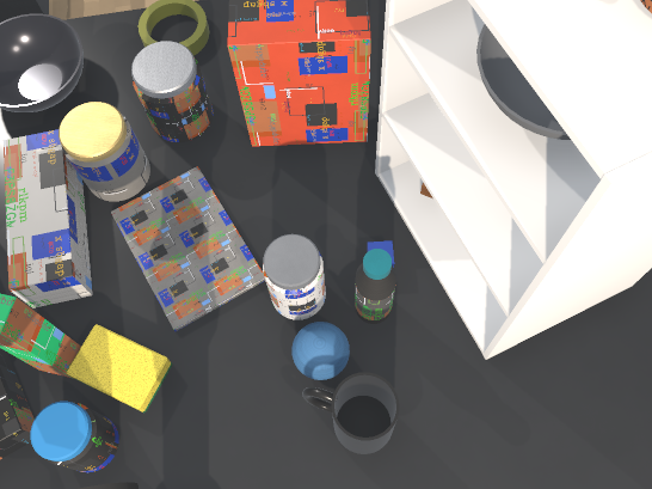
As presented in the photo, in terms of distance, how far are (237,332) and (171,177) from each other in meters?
0.24

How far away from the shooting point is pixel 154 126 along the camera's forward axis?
3.073 feet

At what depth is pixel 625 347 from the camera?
826mm

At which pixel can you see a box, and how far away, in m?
(44, 222), 0.841 m

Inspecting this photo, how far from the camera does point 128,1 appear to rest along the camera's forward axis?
86.78 inches

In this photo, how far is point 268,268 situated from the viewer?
2.476 ft

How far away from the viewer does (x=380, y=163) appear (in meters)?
0.90

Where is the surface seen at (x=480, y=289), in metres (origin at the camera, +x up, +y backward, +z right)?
(-0.056, -0.853, 0.190)

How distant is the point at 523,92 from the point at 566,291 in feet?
0.65

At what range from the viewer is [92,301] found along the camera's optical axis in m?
0.87

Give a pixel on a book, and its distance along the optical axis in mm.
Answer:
(188, 248), 886 mm

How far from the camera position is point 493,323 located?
836 mm

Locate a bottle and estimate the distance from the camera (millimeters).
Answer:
[375,287], 744 millimeters

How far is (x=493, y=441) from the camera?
788 millimetres

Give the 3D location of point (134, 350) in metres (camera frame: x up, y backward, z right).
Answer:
(-0.125, -0.815, -0.225)

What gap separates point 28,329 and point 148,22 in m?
0.52

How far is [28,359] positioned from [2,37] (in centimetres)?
49.5
